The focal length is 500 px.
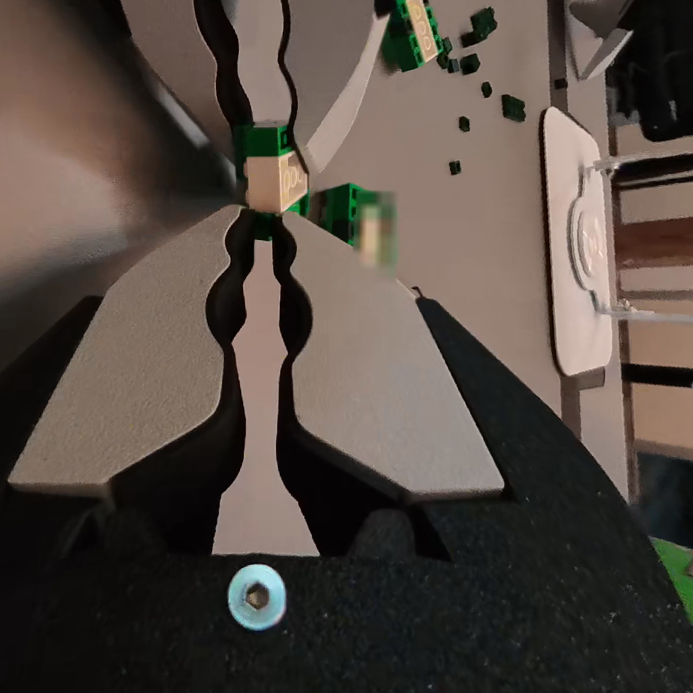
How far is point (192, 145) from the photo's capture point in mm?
155

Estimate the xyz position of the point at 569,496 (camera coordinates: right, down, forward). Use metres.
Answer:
(0.027, 0.017, 0.073)

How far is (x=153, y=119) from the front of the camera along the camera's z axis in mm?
142

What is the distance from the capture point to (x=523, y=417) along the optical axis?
81 mm

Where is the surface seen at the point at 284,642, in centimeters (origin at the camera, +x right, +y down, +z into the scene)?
(-0.7, 2.7, 5.2)

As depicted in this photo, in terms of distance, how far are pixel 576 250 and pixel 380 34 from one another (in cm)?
39.8

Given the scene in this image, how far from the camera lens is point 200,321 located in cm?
8.6

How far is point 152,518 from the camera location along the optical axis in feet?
0.229

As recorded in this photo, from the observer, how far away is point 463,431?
7.8 centimetres

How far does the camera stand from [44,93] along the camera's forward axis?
115mm

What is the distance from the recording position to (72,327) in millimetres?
81

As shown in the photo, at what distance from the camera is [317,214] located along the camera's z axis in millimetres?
208

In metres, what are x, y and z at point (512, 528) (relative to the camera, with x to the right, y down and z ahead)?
(0.019, 0.020, 0.069)
